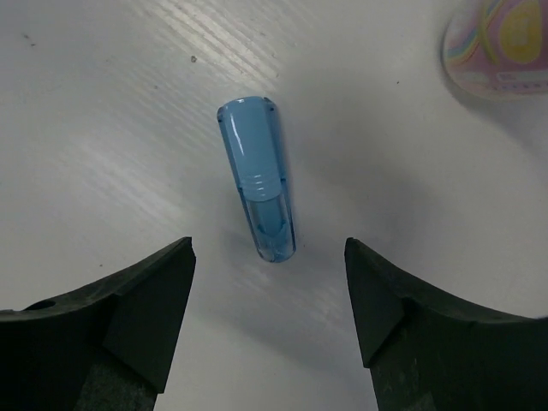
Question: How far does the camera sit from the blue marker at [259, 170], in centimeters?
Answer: about 16.0 centimeters

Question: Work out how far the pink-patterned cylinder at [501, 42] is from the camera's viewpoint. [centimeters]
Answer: about 11.3 centimeters

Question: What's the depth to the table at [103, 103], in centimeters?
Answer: about 16.4 centimeters

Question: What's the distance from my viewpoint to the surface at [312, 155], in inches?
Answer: about 6.8 inches

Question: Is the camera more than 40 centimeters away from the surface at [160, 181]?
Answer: no

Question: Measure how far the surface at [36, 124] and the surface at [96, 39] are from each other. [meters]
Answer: about 0.053 meters

